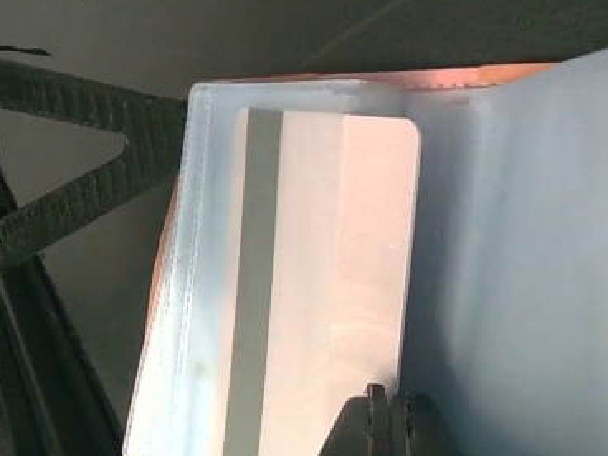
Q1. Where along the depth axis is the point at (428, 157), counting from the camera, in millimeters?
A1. Maybe 103mm.

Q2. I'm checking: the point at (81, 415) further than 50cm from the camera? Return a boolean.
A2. False

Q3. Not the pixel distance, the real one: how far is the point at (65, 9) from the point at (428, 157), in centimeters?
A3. Approximately 24.6cm.

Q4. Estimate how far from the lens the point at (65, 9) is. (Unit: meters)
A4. It's 0.295m away.

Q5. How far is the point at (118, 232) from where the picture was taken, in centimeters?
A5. Estimated at 22.2cm.

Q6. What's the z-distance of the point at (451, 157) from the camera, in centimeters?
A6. About 9.9cm.

